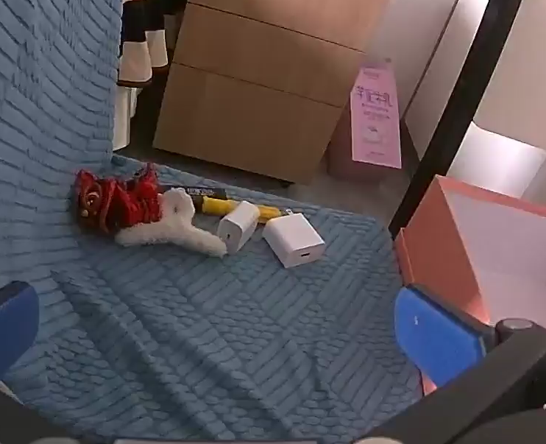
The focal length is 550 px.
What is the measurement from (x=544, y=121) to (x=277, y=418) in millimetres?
479

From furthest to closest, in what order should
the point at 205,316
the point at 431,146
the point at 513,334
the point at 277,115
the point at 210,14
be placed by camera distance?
the point at 277,115, the point at 210,14, the point at 431,146, the point at 205,316, the point at 513,334

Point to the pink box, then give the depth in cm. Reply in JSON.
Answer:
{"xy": [514, 243], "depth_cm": 69.9}

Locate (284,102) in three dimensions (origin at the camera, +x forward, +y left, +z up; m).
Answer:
(1.230, -0.028, 0.271)

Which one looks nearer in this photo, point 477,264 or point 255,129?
point 477,264

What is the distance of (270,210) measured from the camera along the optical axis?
65.3cm

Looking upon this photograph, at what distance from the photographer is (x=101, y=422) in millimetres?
407

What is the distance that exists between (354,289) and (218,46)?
71.8cm

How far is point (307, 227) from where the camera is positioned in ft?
2.073

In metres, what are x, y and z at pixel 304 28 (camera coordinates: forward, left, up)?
(1.106, -0.071, 0.407)

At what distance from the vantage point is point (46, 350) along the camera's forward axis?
1.367ft

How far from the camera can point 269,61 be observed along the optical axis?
1158 millimetres

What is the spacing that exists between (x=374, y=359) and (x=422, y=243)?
0.159 metres

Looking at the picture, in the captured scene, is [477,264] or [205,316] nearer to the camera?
[205,316]

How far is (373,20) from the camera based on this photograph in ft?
3.583

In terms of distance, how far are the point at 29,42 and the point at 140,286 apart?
0.924ft

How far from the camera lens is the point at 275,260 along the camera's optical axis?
24.35 inches

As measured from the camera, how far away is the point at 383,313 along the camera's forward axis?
0.601 m

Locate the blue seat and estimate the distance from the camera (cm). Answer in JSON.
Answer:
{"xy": [220, 309], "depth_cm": 54.1}
